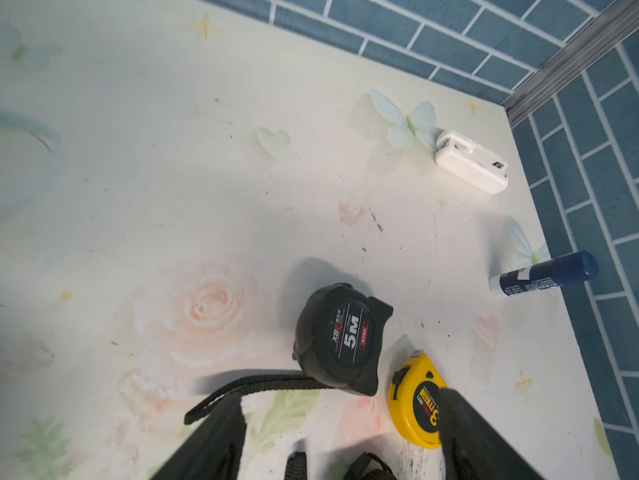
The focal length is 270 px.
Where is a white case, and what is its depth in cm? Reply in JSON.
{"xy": [462, 155], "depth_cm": 33.5}
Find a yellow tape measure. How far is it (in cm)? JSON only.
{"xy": [417, 381], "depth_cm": 22.3}
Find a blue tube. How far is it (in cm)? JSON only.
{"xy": [568, 269], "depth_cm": 25.2}
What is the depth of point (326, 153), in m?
0.293
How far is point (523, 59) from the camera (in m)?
0.418
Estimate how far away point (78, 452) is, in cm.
15.8
